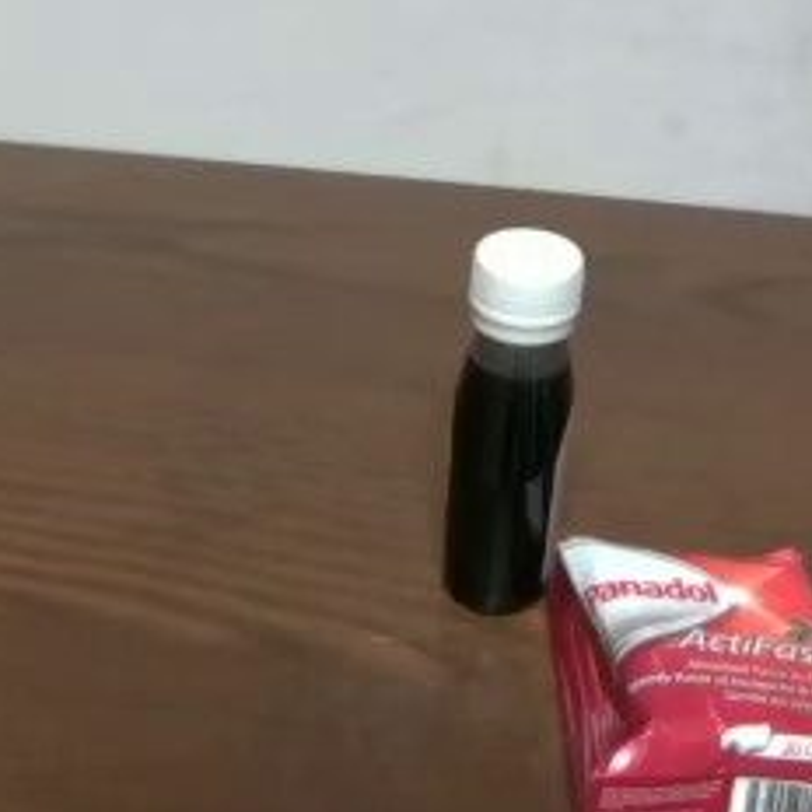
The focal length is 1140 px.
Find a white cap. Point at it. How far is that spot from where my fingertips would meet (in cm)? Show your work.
Where the fingertips would meet: at (368, 770), depth ≈ 9.5 cm
White cap: at (523, 257), depth ≈ 30.2 cm
Ahead = object depth - fingertip depth = 30.2 - 9.5 = 20.7 cm
Right of the fingertips ≈ 3.9 cm
Down from the fingertips ≈ -6.3 cm
Straight-line distance = √(ahead² + right² + down²) = √(20.7² + 3.9² + (-6.3)²) = 22.0 cm
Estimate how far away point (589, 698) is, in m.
0.291
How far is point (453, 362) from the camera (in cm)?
47.0
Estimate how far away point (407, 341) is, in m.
0.484
